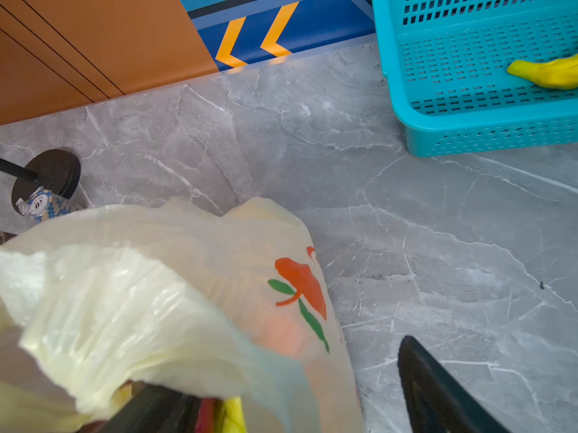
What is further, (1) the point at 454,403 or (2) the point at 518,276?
(2) the point at 518,276

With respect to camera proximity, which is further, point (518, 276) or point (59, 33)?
point (59, 33)

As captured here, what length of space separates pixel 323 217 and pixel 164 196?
9.30 inches

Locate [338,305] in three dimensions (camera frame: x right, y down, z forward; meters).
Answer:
(0.055, 0.090, 0.265)

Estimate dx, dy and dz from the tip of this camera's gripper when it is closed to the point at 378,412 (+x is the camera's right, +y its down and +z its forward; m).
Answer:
(0.081, 0.125, 0.134)

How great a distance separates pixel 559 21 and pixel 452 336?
1.324 feet

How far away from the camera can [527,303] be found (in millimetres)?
223

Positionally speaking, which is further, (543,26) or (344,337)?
(543,26)

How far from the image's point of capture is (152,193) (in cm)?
37.5

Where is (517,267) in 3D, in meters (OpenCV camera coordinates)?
(0.230, 0.048, 0.233)

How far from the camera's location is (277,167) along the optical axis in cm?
33.5

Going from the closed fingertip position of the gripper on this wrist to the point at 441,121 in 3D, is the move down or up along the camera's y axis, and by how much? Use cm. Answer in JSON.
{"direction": "up", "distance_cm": 11.9}

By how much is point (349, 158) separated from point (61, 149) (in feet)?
1.663

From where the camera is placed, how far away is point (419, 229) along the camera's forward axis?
267 millimetres

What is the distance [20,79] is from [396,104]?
2.097 ft

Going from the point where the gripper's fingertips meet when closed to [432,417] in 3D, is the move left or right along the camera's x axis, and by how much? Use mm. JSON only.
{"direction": "right", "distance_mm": 40}

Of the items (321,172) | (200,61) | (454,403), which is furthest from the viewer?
(200,61)

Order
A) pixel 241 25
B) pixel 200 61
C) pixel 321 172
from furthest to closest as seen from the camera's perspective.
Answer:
pixel 200 61
pixel 241 25
pixel 321 172

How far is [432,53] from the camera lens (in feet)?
1.059

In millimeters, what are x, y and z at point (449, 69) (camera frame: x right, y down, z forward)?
(217, -187, 312)

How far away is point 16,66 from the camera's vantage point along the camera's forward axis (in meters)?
0.431

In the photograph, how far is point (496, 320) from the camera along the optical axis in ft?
0.741

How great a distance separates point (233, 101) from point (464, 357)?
425 millimetres

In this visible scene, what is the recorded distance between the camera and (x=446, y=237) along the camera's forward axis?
25.7 cm

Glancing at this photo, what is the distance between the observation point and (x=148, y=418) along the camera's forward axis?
6.4cm

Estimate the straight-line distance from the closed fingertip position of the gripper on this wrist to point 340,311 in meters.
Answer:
0.182

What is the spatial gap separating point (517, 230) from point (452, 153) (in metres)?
0.100
